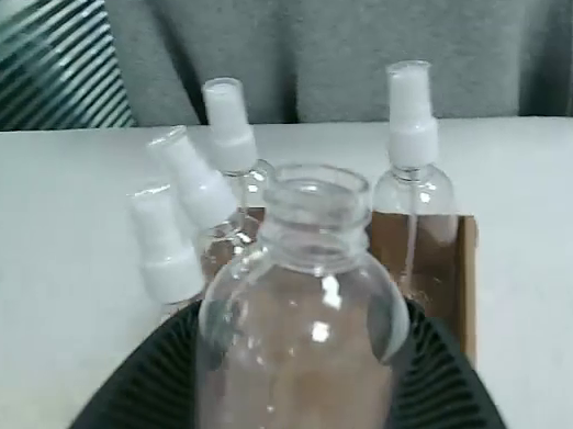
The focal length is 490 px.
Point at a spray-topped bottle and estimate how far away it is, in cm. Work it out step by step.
Location: (234, 148)
Opposite edges: (212, 150), (253, 135)
Size in the image = √((253 - 212)² + (150 - 135)²) = 44 px
Actual size ≈ 2.2 cm
Depth = focal length · actual size / size in the image = 490 · 2.2 / 44 = 24.5 cm
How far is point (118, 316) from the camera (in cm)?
37.3
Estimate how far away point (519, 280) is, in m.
0.32
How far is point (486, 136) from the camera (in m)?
0.45
